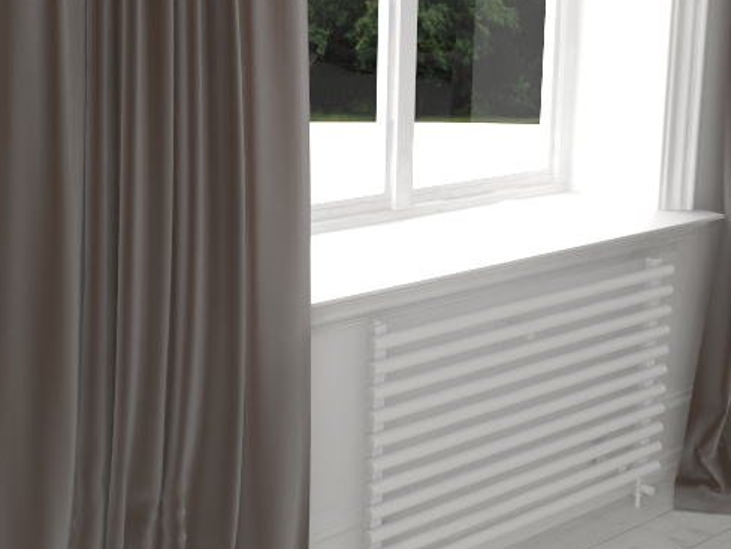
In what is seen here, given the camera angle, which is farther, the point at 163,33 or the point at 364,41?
the point at 364,41

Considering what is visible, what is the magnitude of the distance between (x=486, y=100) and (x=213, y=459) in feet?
4.20

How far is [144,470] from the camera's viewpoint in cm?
214

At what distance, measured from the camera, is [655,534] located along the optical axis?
2984 mm

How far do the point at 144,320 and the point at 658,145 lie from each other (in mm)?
1493

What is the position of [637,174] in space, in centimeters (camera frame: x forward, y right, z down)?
(315, 65, -24)

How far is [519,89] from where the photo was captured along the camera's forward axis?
319 centimetres

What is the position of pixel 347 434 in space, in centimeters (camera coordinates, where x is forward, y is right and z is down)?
(257, -3, 31)

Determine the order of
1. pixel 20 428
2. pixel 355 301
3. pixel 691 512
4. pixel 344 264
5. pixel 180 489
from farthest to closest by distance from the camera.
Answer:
pixel 691 512
pixel 344 264
pixel 355 301
pixel 180 489
pixel 20 428

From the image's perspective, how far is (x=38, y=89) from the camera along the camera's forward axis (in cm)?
190

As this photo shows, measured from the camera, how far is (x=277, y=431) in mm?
2240

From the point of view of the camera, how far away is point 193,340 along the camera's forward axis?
83.2 inches

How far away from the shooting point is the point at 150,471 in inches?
84.5

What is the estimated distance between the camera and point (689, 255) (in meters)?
3.19

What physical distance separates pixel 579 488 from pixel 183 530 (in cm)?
118

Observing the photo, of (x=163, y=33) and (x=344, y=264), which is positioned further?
(x=344, y=264)

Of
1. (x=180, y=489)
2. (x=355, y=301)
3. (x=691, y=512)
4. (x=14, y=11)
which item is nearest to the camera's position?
(x=14, y=11)

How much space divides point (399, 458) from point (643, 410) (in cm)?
75

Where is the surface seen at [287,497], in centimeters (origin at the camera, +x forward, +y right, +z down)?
(229, -13, 38)

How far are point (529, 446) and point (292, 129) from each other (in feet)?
3.61

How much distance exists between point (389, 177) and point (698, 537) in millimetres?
1069

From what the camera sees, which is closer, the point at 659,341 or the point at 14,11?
the point at 14,11

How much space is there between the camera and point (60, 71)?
6.20 feet
